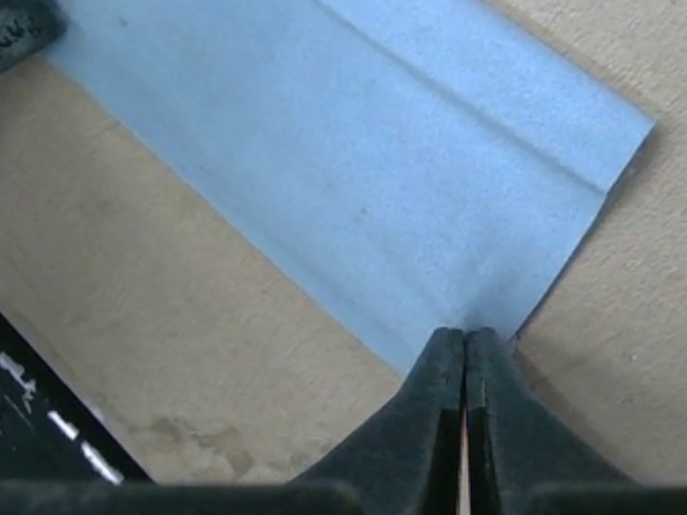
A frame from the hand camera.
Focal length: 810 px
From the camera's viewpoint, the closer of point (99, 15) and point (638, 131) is point (638, 131).
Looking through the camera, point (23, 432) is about 22 cm away.
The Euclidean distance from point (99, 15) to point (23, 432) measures 11 cm.
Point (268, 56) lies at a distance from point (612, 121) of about 7 cm.
